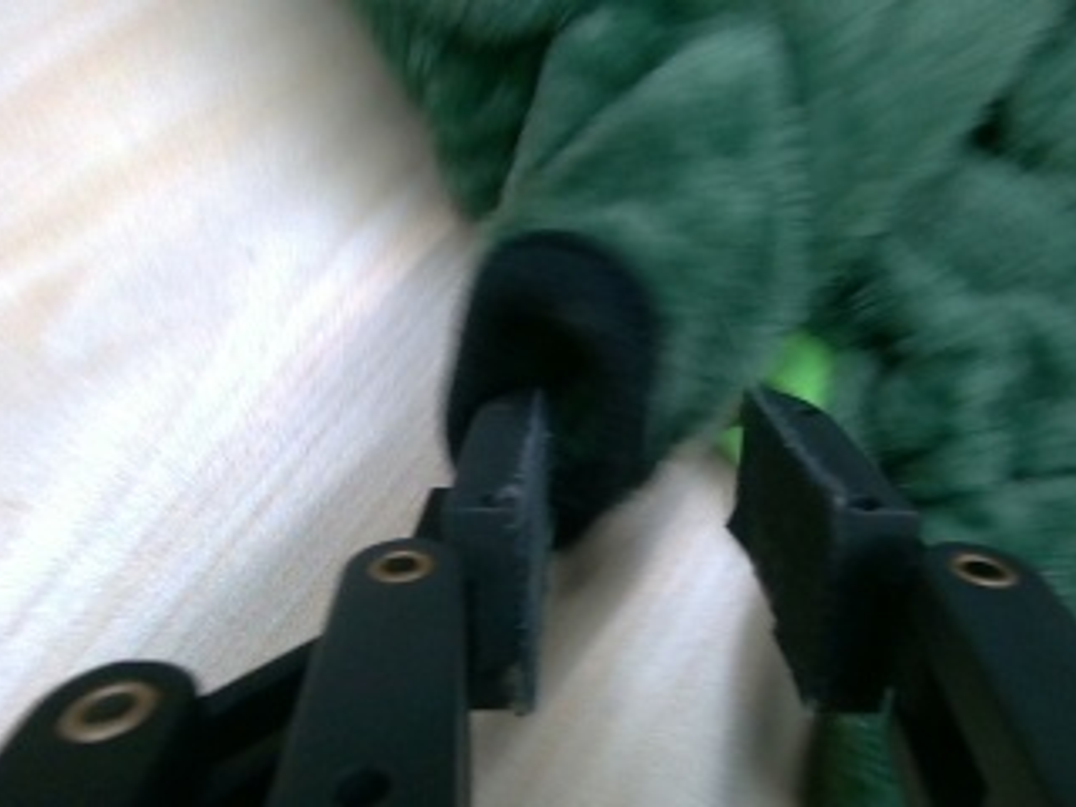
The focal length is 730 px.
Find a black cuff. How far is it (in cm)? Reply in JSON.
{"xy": [559, 337], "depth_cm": 8.6}
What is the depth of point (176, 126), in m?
0.13
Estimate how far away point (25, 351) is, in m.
0.12
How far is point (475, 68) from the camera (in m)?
0.11
